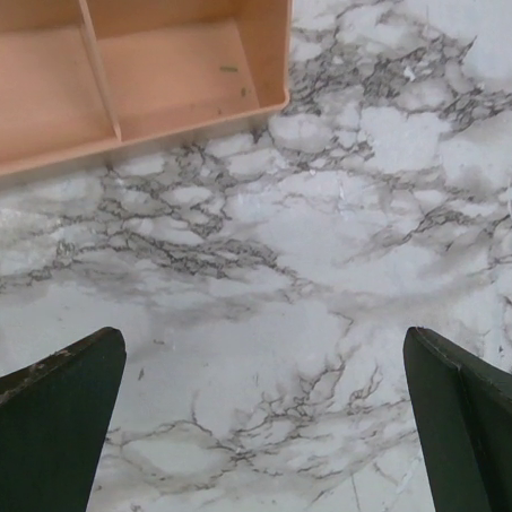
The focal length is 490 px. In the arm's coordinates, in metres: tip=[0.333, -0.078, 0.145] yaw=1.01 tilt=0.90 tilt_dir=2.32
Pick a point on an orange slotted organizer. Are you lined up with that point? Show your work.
Orange slotted organizer: at (9, 103)
Where the gripper would land if it went straight down: (200, 308)
Offset right in the image ~ -0.092 m
Offset up in the image ~ 0.099 m
Image right, in the arm's axes = (cos(yaw), sin(yaw)) = (cos(1.01), sin(1.01)) = (0.532, 0.847)
Image up, in the arm's axes = (-sin(yaw), cos(yaw)) = (-0.847, 0.532)
Move = offset right * image right + offset up * image up = -0.092 * (0.532, 0.847) + 0.099 * (-0.847, 0.532) = (-0.133, -0.025) m
Goal = tip + move = (0.333, -0.078) + (-0.133, -0.025) = (0.200, -0.103) m
Length of the move = sqrt((-0.133)**2 + (-0.025)**2) = 0.135 m
Lined up (within 0.02 m)? 0.135 >= 0.02, so no
